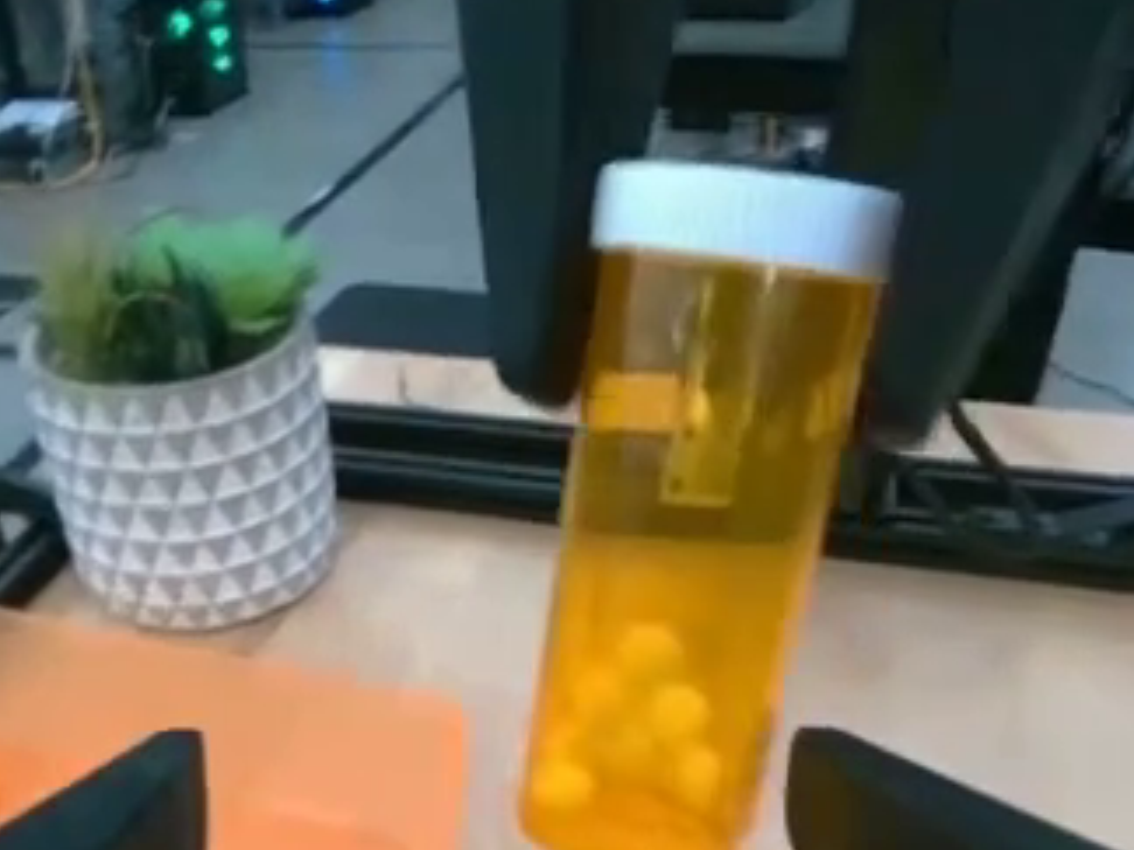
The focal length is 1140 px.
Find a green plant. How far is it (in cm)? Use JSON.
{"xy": [169, 299], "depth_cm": 45.2}
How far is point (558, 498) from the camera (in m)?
0.57
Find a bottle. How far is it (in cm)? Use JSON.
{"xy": [736, 250], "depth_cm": 8.7}
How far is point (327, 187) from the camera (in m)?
3.71
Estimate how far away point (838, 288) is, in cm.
8.7
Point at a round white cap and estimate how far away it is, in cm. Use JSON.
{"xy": [684, 208], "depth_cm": 8.8}
